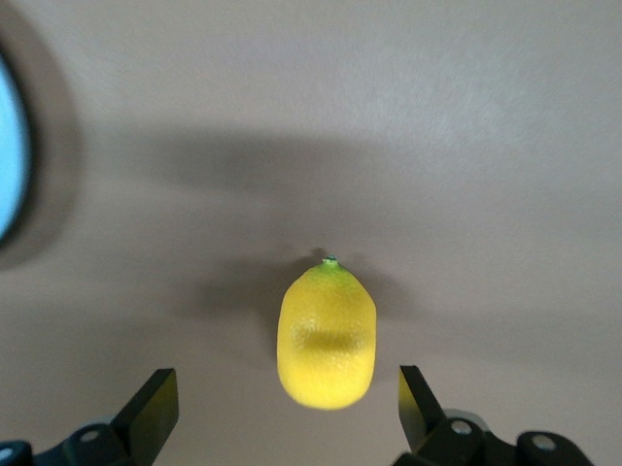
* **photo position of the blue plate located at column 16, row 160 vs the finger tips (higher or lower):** higher
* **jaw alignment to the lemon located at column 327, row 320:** 0.018 metres right / 0.010 metres up
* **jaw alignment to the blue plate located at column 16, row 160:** 0.167 metres left / 0.097 metres up
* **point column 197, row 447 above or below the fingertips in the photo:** below
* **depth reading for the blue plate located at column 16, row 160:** 0.223 metres
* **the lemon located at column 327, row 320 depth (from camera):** 0.199 metres
